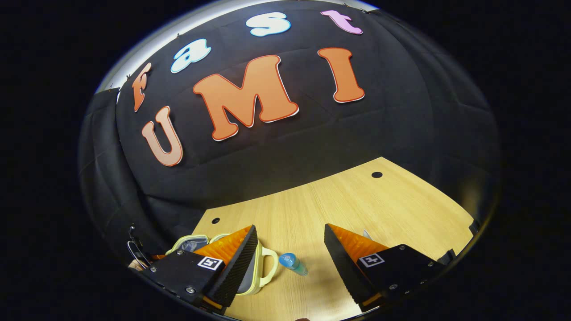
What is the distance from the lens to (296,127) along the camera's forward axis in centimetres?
52.8

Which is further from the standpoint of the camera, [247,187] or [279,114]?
[247,187]

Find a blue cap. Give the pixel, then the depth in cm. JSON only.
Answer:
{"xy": [292, 263], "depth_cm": 22.4}

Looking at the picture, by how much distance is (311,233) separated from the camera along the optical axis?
0.41 m

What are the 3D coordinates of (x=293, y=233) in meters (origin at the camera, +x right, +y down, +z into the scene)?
(0.024, 0.266, 0.430)

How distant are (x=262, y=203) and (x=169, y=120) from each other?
0.62 meters

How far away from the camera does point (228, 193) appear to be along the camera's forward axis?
2.129 feet

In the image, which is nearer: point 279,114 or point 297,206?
point 279,114

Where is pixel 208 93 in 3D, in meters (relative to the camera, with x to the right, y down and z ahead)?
(-0.294, -0.304, 0.417)

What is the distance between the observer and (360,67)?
410 millimetres

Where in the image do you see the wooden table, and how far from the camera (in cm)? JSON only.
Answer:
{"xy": [348, 205], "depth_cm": 46.6}

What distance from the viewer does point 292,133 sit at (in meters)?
0.54

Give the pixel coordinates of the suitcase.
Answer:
(254,287)

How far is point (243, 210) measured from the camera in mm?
636

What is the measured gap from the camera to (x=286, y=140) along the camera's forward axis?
550 millimetres

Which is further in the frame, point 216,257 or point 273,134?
point 273,134

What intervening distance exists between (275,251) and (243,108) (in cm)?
56.5

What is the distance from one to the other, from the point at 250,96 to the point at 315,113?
0.835 ft

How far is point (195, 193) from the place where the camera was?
0.61m

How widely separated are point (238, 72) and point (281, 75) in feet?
0.52
